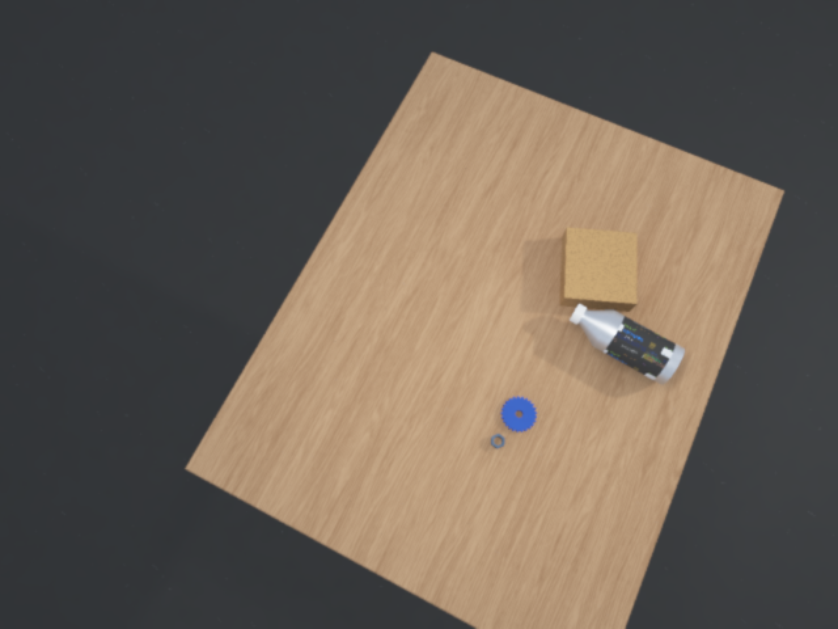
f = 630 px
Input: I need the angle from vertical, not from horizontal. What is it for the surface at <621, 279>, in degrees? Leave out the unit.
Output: 90
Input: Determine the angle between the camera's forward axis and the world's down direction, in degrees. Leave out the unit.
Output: 18
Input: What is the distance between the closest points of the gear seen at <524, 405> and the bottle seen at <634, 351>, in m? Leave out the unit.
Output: 0.13
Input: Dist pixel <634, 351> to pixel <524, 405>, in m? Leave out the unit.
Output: 0.18
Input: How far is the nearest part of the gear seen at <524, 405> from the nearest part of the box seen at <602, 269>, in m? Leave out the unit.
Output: 0.16
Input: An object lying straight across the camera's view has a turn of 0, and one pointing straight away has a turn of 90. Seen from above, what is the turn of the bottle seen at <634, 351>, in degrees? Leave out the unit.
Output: 32
